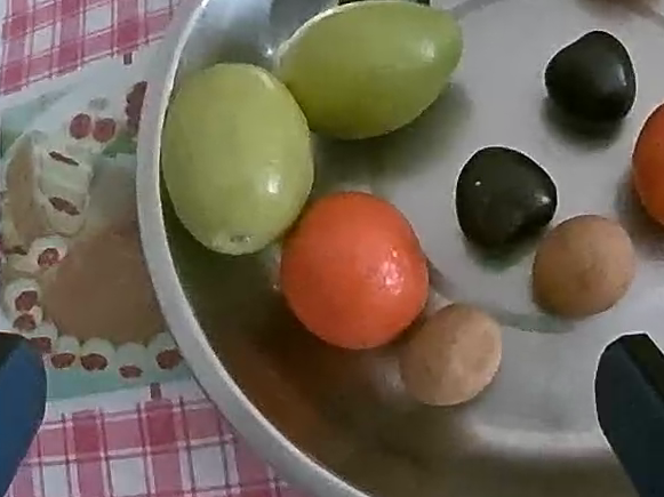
If the small brown fruit at column 582, row 259 and the orange fruit at column 353, row 265 got mixed up and traded places, where would the orange fruit at column 353, row 265 sit relative to the small brown fruit at column 582, row 259 afterward, left or right?
=> right
Which side should I shove the small brown fruit at column 582, row 259 from, left or right, so it slides out of the frame across the closer side edge?
=> left
